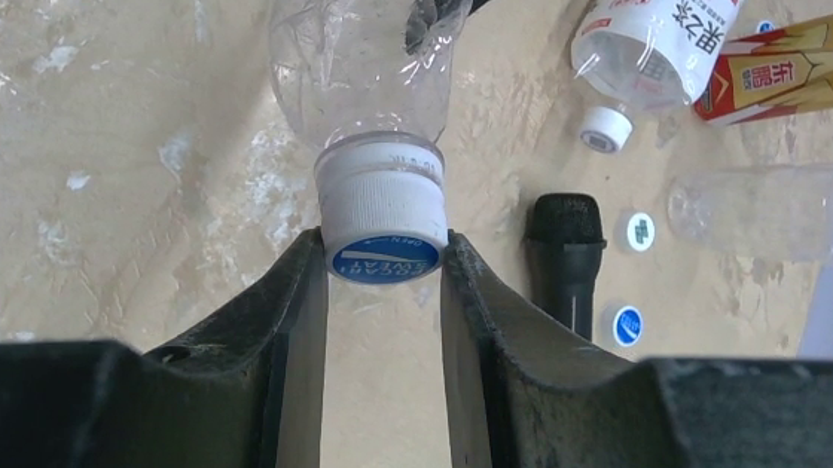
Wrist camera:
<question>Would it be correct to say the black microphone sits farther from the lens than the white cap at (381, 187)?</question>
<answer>yes</answer>
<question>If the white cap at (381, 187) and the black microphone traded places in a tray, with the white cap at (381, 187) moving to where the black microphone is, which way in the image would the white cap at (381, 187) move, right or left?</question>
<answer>right</answer>
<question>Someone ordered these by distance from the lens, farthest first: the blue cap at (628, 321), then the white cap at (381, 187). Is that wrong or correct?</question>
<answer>correct</answer>
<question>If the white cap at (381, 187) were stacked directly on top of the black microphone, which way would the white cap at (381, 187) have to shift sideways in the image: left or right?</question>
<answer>right</answer>
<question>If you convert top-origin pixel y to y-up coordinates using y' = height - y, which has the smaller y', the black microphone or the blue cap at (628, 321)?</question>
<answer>the blue cap</answer>
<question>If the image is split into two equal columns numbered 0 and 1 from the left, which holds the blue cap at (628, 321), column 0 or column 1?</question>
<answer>column 1</answer>
